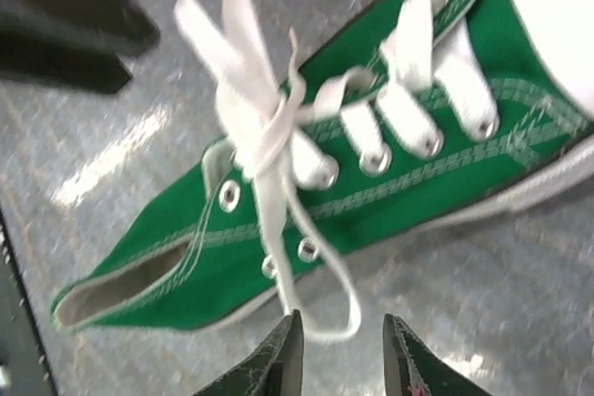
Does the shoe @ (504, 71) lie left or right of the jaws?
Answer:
right
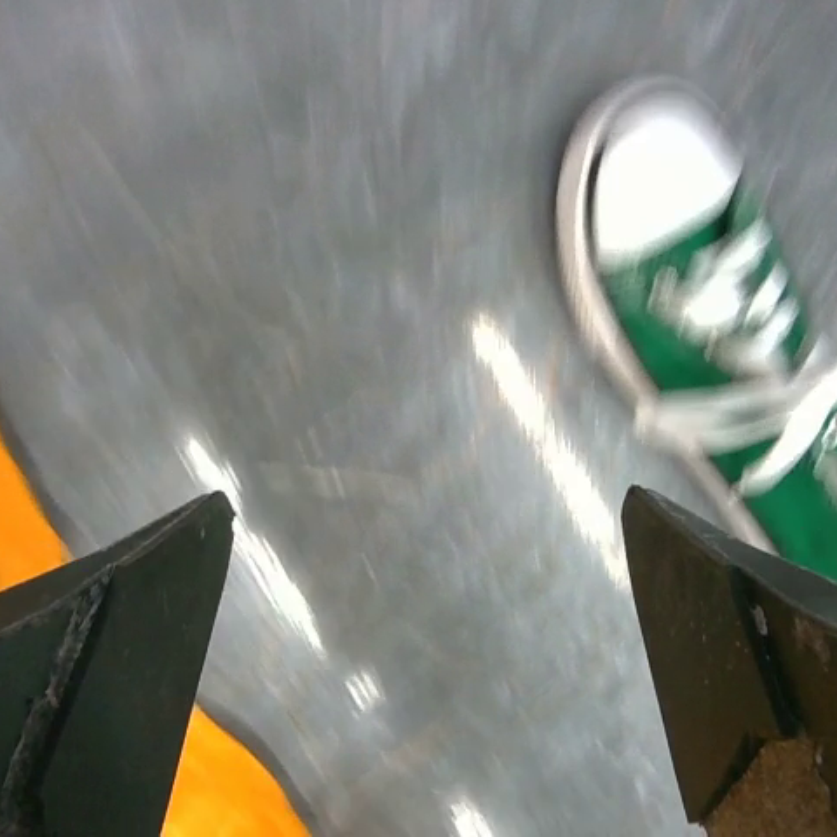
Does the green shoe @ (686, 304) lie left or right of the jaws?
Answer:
right
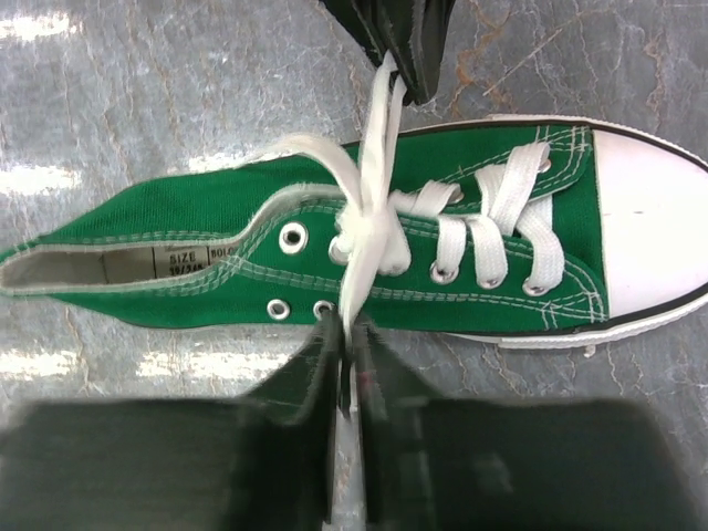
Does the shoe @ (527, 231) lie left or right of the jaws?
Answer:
right
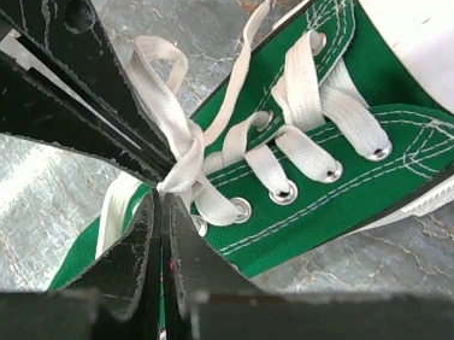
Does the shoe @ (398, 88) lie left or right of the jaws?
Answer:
right
